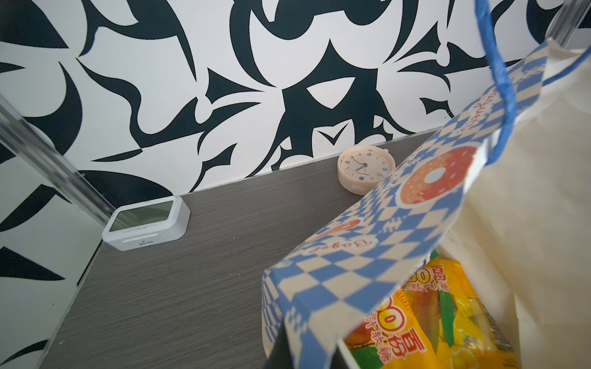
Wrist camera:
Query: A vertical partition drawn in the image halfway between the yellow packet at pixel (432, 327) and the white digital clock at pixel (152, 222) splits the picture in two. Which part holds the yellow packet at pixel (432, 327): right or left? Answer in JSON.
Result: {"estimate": "right"}
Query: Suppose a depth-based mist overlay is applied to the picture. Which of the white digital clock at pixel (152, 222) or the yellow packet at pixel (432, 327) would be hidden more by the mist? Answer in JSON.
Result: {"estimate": "the white digital clock"}
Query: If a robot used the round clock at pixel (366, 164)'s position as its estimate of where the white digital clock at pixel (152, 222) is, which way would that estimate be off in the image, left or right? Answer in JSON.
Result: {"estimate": "right"}
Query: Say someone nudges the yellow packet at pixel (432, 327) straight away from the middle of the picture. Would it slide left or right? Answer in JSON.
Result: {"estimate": "right"}
